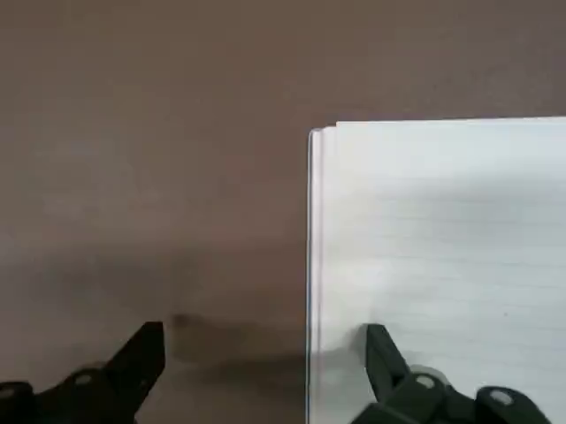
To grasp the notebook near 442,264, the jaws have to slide right.
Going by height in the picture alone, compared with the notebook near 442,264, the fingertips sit lower.
